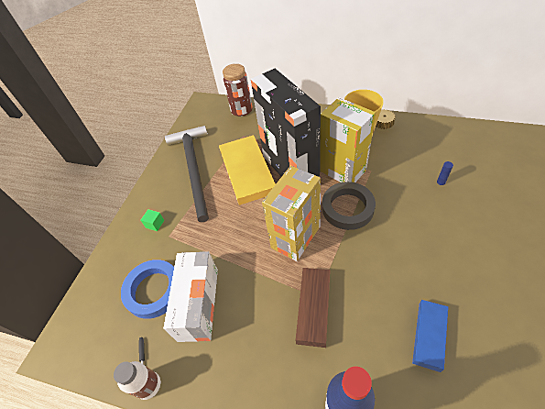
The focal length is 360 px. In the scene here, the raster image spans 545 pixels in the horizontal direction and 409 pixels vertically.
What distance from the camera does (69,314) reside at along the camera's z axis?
0.714 metres

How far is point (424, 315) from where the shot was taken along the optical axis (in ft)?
2.043

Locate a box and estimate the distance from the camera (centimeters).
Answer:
(345, 140), 73.5 centimeters

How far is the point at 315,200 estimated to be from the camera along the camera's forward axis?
675 mm

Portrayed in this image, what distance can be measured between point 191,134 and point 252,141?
17.2 centimetres

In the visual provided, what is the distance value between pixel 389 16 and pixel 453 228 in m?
0.587

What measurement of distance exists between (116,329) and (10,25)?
1538mm

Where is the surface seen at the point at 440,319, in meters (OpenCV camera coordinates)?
(0.287, 0.197, 0.616)

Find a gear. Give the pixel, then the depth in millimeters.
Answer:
[386, 119], 927 millimeters

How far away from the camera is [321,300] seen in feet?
2.137

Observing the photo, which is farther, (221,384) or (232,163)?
(232,163)

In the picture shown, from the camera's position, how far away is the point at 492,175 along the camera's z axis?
814 millimetres

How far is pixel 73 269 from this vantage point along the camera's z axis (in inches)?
66.07

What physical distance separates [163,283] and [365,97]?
24.99 inches

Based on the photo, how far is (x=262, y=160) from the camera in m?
0.875

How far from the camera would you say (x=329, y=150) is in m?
0.793

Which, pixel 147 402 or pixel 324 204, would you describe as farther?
pixel 324 204

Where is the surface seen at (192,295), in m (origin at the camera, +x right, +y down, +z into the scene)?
(-0.138, 0.158, 0.627)

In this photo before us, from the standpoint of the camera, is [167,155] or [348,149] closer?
[348,149]

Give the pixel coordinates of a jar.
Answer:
(237, 89)
